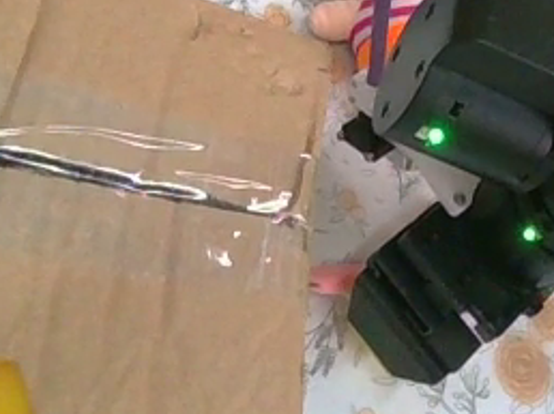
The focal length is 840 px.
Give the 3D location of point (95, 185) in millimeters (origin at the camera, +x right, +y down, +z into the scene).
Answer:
(-47, -6, 235)

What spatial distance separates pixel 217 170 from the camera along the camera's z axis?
251mm

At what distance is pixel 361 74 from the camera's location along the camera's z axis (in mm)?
473

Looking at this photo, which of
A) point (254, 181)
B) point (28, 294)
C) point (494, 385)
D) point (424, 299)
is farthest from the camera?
point (494, 385)

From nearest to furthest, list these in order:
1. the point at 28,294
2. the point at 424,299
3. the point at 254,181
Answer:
1. the point at 28,294
2. the point at 254,181
3. the point at 424,299

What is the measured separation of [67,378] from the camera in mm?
216

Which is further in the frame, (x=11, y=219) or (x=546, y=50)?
(x=546, y=50)

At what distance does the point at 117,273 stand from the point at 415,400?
10.00 inches

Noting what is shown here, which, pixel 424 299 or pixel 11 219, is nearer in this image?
pixel 11 219

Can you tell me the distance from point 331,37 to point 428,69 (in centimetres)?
24.3

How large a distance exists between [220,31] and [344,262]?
212 mm

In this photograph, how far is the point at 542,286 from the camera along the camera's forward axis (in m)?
0.358

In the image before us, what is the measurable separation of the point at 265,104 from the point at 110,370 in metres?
0.091

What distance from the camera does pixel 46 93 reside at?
0.782 ft

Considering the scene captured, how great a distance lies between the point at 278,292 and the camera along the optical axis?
24.4 cm

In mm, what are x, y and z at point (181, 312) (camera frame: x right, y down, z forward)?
(-24, 27, 232)

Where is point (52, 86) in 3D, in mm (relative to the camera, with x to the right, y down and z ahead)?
(-60, -33, 240)

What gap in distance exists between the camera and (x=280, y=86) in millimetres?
270

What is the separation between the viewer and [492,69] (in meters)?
0.256

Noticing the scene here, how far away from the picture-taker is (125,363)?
0.222 metres

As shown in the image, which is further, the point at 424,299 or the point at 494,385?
the point at 494,385

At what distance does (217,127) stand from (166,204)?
0.030 m

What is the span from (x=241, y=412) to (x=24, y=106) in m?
0.099
